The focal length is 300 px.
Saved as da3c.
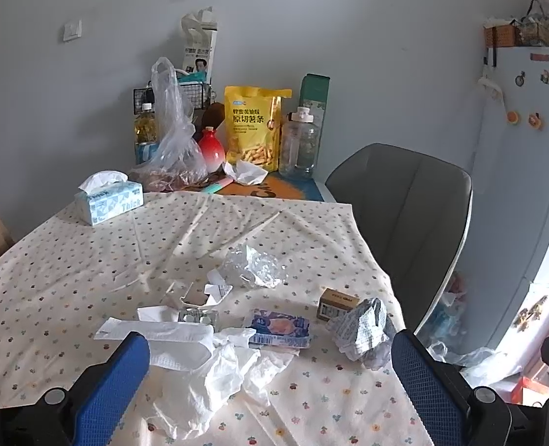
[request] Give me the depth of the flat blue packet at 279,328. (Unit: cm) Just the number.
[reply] 31.2
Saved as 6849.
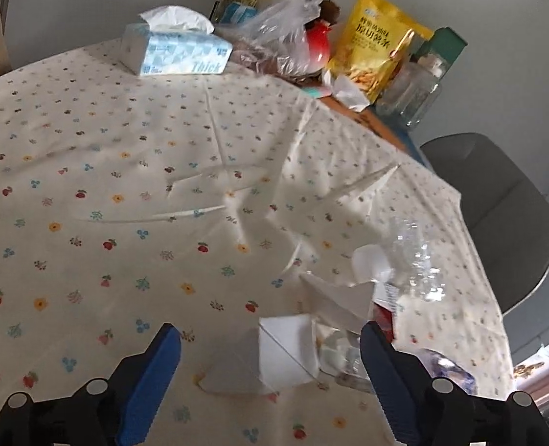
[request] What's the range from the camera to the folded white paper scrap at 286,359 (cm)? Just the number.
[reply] 12.9
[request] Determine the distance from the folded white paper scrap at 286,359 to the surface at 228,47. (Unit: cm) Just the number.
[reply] 41.3
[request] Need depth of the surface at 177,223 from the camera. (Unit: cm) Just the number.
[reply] 18.5
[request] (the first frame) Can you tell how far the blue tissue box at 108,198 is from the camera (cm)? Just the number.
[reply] 55.8
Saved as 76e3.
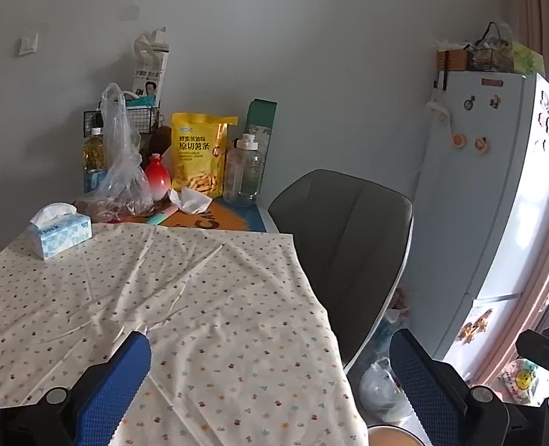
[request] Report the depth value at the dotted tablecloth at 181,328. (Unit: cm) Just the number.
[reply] 40.7
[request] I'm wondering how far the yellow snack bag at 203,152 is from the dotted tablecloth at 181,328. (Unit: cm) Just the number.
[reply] 64.4
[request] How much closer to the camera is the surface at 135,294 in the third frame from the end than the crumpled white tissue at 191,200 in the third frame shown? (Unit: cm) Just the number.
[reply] 53.2
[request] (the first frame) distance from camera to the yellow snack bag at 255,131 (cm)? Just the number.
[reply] 91.7
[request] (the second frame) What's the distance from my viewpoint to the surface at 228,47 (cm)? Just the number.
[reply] 38.0
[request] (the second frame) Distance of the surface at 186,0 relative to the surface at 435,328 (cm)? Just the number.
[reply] 110.3
